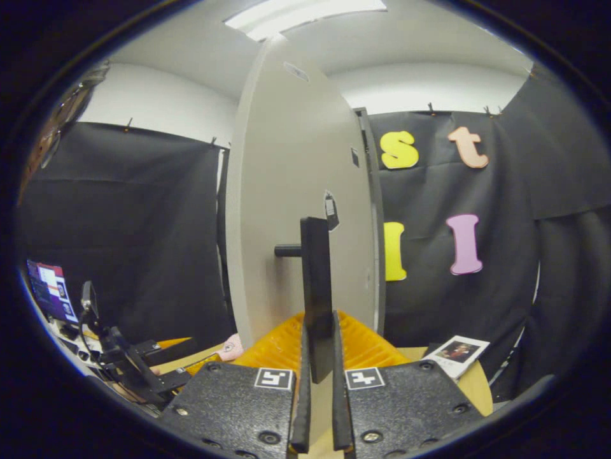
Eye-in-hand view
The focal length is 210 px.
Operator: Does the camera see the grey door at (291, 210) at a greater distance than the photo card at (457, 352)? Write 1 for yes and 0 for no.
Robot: 0
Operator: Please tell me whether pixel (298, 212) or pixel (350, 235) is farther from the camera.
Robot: pixel (350, 235)
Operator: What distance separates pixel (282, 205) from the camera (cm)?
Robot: 15.7 centimeters
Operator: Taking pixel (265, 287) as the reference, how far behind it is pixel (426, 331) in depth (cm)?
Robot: 59.1 centimeters
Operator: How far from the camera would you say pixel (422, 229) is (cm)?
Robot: 80.6 centimeters
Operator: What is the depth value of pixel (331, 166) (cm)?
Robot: 25.8 centimeters
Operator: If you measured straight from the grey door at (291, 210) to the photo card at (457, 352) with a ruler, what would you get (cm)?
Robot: 78.4 centimeters
